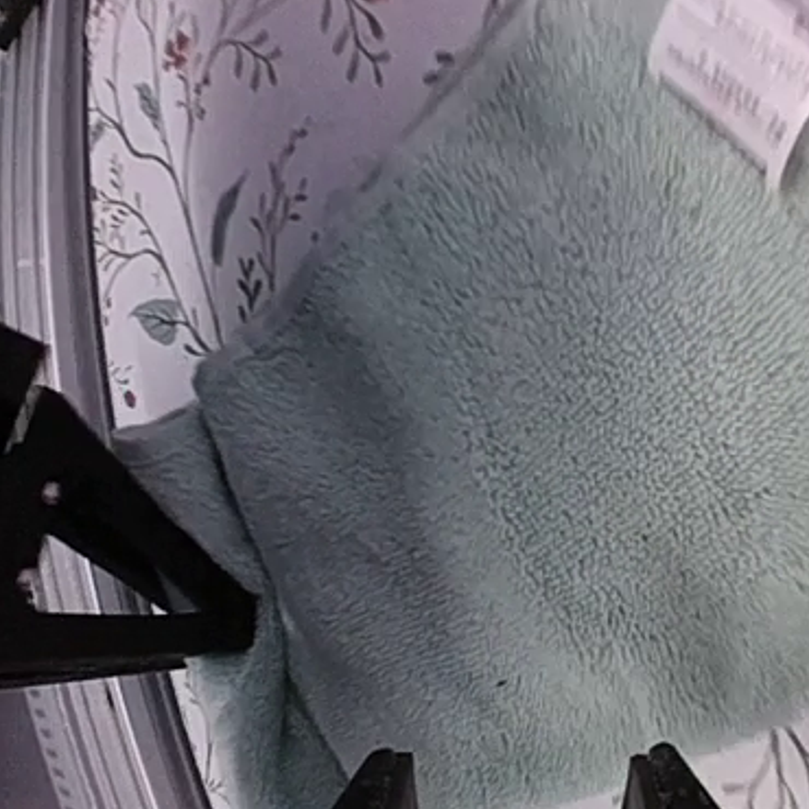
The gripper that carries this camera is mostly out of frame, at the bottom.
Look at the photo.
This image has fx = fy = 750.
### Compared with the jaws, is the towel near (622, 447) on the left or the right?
right

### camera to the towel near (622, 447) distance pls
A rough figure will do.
13 centimeters

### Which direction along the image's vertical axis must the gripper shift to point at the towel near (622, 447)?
up

